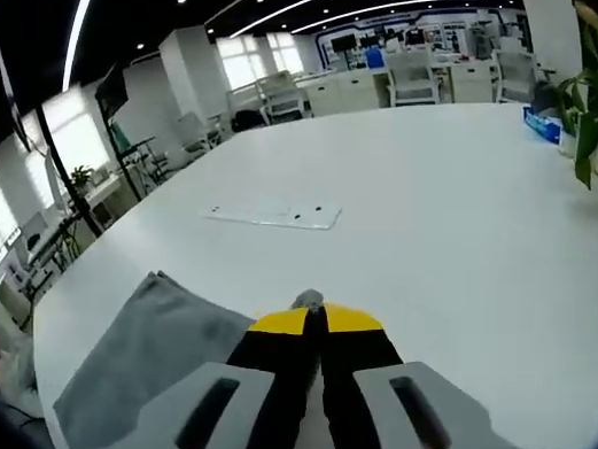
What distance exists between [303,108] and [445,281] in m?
2.78

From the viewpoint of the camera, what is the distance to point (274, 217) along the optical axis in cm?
38.1

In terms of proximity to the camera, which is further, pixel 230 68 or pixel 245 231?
pixel 230 68

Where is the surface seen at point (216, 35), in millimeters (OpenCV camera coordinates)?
(-2044, -4399, 4205)

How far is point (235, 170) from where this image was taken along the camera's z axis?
0.64 m

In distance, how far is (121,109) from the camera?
3.35 m

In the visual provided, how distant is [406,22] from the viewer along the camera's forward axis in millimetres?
4362

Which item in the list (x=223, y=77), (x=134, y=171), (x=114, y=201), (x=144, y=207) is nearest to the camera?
(x=144, y=207)

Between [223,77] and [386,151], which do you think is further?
[223,77]

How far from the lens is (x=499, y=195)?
0.799 ft

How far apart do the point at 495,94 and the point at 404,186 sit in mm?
2338

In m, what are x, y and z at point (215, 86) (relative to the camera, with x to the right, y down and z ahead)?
(-1.635, -2.571, 3.886)

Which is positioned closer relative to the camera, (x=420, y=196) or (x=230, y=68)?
(x=420, y=196)

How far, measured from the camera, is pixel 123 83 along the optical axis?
47.72 inches

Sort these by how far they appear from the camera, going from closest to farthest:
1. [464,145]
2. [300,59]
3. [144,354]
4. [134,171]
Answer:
1. [144,354]
2. [464,145]
3. [134,171]
4. [300,59]

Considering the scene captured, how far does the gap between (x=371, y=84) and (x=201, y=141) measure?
7.869 ft

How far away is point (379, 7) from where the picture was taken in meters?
4.26

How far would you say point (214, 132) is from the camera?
348.5 cm

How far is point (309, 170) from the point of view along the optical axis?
0.49 m

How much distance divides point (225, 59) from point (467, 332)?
619.6cm

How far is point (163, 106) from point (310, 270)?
526.1 cm

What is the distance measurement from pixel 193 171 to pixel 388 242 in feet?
2.47

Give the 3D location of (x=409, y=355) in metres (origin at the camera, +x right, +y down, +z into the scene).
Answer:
(0.085, 0.106, 0.158)
